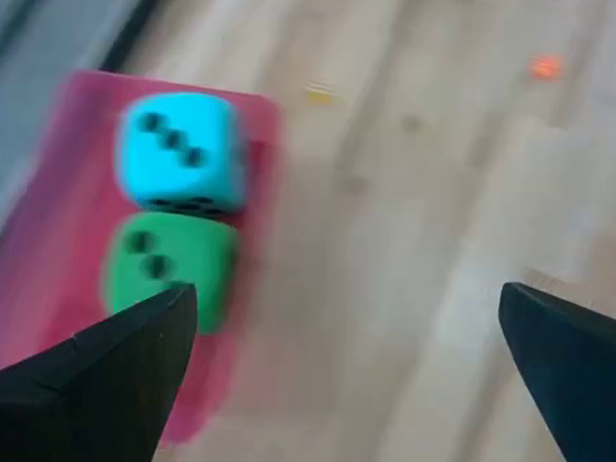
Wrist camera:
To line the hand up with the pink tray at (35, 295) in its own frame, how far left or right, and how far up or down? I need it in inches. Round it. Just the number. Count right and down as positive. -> -10, 5
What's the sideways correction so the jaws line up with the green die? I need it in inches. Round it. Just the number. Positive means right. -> -4
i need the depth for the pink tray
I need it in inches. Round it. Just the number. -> 15
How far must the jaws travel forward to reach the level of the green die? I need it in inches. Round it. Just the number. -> 7
